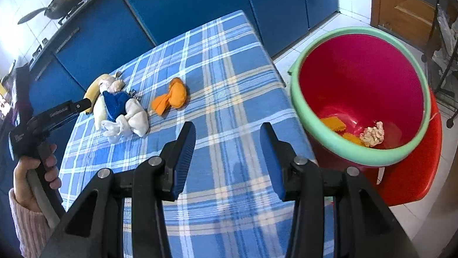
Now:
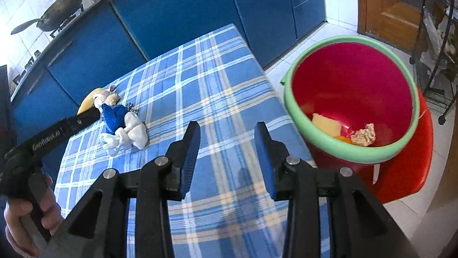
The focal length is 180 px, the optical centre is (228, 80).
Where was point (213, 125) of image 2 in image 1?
[214, 115]
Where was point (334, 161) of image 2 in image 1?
[339, 160]
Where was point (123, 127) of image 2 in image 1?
[124, 114]
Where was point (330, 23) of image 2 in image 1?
[343, 14]
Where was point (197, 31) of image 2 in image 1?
[205, 16]
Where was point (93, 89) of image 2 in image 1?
[99, 74]
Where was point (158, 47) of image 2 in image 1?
[167, 33]
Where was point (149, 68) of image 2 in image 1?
[155, 54]
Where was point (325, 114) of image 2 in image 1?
[332, 108]
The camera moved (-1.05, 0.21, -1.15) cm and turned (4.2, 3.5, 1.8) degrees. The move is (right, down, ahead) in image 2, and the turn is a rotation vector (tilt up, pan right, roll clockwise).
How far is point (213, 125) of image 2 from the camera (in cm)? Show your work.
Match in image 1: (214, 115)
Lens distortion: small
Corrected for the turn = (214, 115) rotated by (-4.2, -3.5, -1.8) degrees = (204, 130)
Shift in x = 204 - 213 = -9 px, too small to triangulate
Depth: about 23.9 cm
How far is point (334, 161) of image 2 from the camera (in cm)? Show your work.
Match in image 1: (339, 160)
Lens distortion: too large to triangulate
Depth: about 17.9 cm
